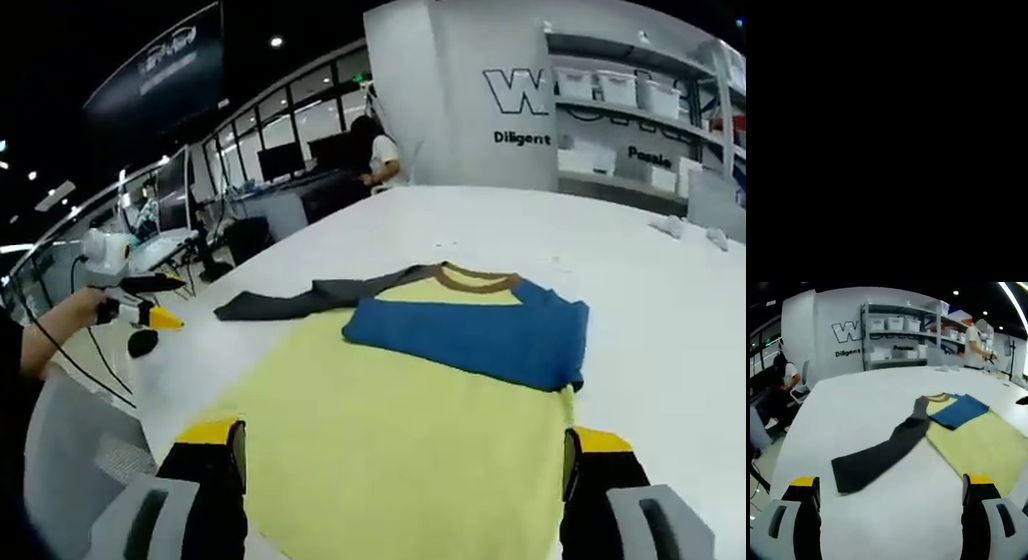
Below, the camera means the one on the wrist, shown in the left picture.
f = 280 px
relative depth the shirt seen at x=396, y=433 wrt the surface at x=521, y=468 ... 0.060 meters.
the surface at x=204, y=387 distance to camera ... 0.307 meters.
camera range to the surface at x=535, y=183 ... 2.133 meters.
estimated 3D distance, the surface at x=271, y=506 to the surface at x=204, y=387 ... 0.207 meters.
distance to the surface at x=479, y=185 minus distance to the surface at x=193, y=240 ... 1.846 meters.
the surface at x=271, y=506 distance from viewpoint ... 0.162 meters.
straight-line distance the surface at x=193, y=240 to the shirt seen at x=396, y=433 ... 0.683 meters.
